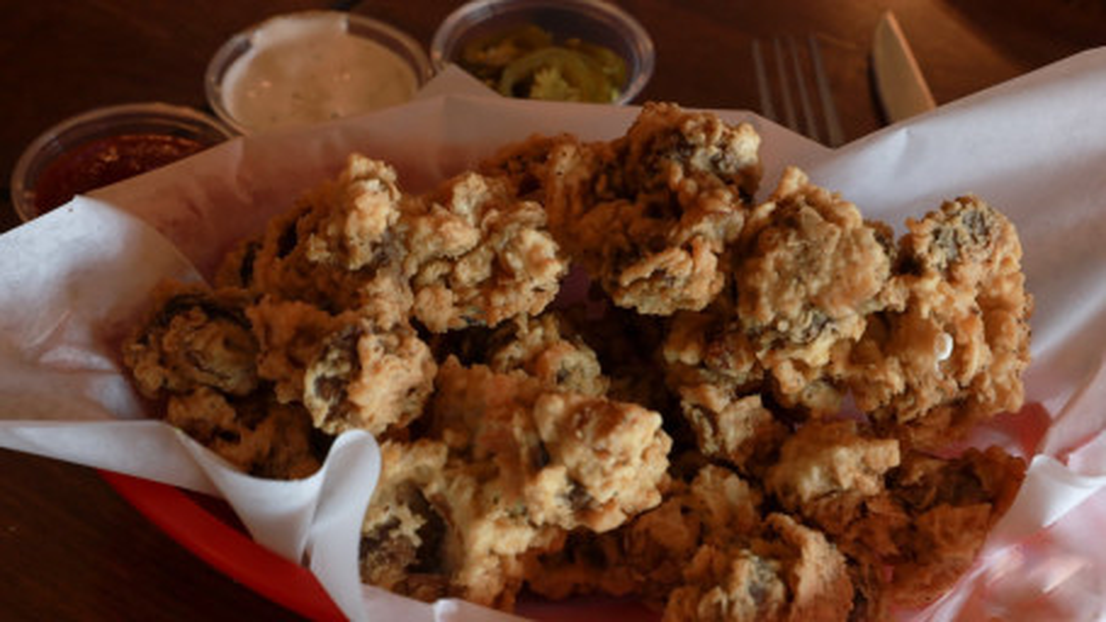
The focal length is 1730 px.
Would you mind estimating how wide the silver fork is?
Around 2.4 centimetres.
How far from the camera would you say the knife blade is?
Around 55.2 centimetres.
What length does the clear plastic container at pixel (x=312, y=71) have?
Around 7.2 centimetres.
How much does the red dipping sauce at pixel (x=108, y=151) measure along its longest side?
Around 6.2 centimetres.
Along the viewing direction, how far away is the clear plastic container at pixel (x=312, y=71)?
Around 56.0 centimetres.
